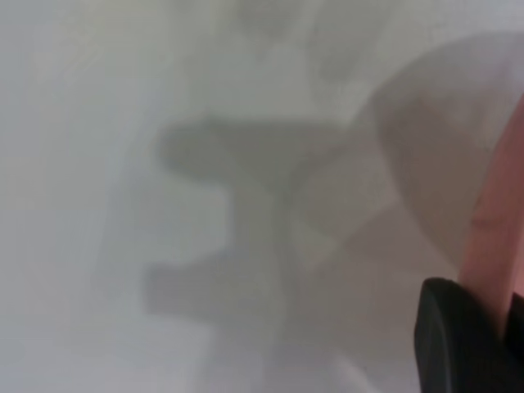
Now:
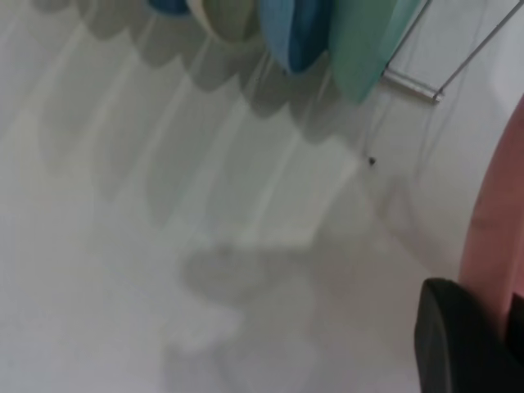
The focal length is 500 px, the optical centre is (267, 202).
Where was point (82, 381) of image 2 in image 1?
[80, 204]
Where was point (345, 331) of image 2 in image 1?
[396, 173]
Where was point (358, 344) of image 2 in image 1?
[408, 189]
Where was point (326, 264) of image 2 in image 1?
[383, 91]
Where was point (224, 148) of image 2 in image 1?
out of view
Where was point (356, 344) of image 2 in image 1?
[406, 189]
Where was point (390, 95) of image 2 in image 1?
out of view
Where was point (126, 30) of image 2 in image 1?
out of view
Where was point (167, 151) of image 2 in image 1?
out of view
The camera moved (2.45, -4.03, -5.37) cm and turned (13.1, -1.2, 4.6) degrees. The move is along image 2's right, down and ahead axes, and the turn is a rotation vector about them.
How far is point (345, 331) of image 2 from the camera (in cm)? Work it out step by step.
Match in image 1: (396, 173)
Lens distortion: small
Corrected for the turn = (396, 173) rotated by (-13.1, 1.2, -4.6) degrees = (411, 277)
Disparity in x = 411 - 345 = 66 px
Pixels from centre = 411 - 267 = 144 px
Depth = (focal length × move right - pixels from centre × move ahead) / disparity = (500 × 2.45 - 144 × (-5.37)) / 66 = (1225 - (-773.28)) / 66 = 1998.28 / 66 = 30.3 cm
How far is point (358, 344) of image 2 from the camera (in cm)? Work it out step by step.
Match in image 1: (408, 189)
Lens distortion: small
Corrected for the turn = (408, 189) rotated by (-13.1, 1.2, -4.6) degrees = (425, 293)
Disparity in x = 425 - 358 = 67 px
Pixels from centre = 425 - 267 = 158 px
Depth = (focal length × move right - pixels from centre × move ahead) / disparity = (500 × 2.45 - 158 × (-5.37)) / 67 = (1225 - (-848.46)) / 67 = 2073.46 / 67 = 30.9 cm
